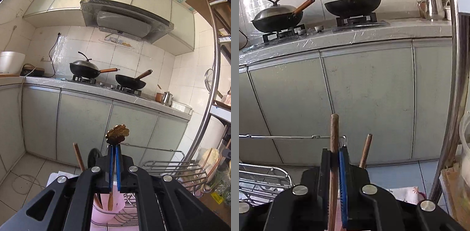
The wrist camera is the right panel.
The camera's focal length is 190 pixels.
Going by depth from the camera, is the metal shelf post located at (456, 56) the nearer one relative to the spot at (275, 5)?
Yep

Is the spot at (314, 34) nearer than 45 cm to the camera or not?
Nope

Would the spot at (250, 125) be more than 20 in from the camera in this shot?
Yep

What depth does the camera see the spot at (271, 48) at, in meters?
0.744

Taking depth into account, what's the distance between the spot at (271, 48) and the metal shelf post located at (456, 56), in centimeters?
73.8

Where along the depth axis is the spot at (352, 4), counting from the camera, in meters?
0.788

